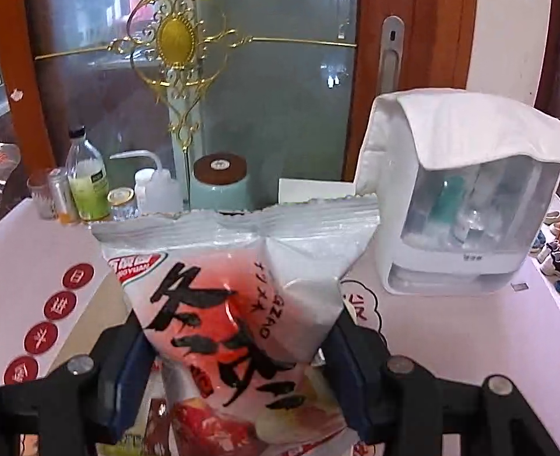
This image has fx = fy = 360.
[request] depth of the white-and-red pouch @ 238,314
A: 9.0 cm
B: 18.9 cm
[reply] A
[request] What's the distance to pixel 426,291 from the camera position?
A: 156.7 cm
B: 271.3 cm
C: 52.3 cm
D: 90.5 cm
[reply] C
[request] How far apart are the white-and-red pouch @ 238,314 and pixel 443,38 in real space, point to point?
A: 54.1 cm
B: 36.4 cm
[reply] A
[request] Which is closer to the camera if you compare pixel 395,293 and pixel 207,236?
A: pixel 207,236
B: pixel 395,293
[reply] A
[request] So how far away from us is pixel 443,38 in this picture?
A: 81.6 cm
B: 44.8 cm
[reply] B
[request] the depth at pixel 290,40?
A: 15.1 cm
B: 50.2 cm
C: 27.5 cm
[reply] B
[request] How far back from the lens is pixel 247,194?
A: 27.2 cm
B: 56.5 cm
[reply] B
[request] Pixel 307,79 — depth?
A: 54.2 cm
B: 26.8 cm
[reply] A
